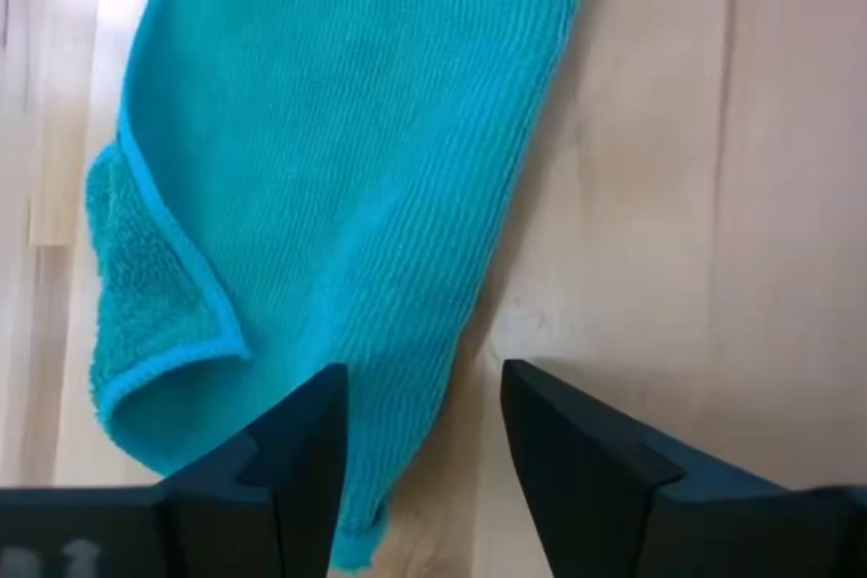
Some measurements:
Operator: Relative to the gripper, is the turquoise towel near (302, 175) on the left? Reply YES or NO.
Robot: YES
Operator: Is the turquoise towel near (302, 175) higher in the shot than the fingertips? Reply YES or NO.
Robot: YES.
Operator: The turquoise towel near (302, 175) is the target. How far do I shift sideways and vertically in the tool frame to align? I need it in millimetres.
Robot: Go 30 mm to the left and 37 mm up.
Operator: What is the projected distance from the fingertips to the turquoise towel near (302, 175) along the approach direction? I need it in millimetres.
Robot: About 50 mm, forward only.
